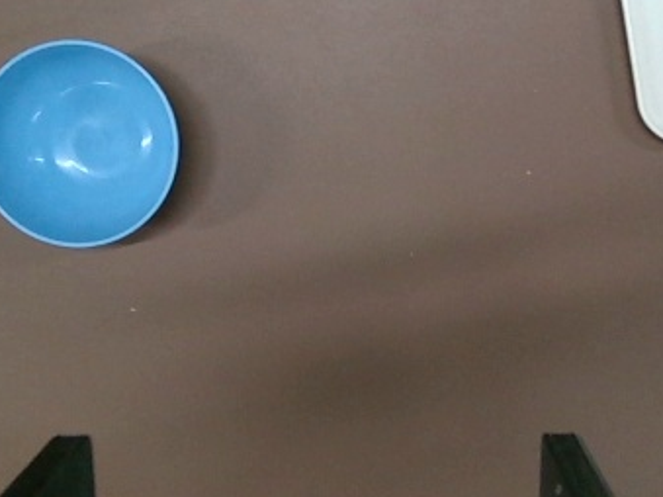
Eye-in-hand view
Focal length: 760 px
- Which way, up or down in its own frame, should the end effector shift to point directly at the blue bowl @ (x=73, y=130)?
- up
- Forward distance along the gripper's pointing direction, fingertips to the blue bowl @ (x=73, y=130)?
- 36.4 cm
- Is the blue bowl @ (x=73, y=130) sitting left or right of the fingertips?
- left
